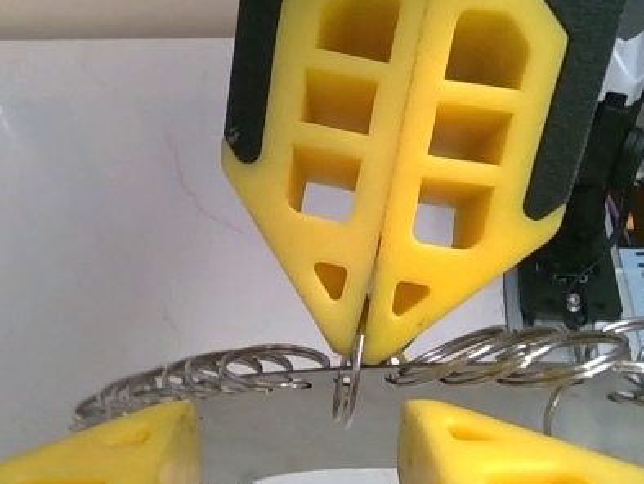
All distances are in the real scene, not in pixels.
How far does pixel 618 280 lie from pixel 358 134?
0.475 meters

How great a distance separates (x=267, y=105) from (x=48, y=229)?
1.851 feet

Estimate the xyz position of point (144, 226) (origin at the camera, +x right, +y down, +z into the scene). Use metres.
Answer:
(-0.164, -0.015, 0.588)

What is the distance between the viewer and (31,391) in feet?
1.597

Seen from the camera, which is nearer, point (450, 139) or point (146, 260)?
point (450, 139)

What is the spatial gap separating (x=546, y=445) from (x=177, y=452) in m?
0.045

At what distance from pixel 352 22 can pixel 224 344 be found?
0.431m

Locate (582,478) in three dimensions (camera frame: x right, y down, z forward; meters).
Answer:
(0.028, 0.025, 0.072)

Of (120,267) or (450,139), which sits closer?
(450,139)

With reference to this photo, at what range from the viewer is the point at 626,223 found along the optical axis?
0.543 meters

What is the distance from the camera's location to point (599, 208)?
1.565 ft

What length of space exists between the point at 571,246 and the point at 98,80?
55.5 centimetres

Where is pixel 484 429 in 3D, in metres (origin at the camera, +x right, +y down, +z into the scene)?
(0.020, 0.023, 0.082)

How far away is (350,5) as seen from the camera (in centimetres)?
8.9

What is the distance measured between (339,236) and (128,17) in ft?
2.690

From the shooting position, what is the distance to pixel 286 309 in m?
0.517

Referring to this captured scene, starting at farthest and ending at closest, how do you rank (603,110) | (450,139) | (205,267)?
(205,267)
(603,110)
(450,139)

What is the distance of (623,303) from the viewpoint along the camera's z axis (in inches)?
19.53

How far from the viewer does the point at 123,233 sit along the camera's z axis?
1.923 ft

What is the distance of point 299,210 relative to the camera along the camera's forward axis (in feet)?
0.331

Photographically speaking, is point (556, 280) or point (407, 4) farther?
point (556, 280)

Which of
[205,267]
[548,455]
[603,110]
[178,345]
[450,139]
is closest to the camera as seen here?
[548,455]

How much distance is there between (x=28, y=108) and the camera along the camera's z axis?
72.7 cm
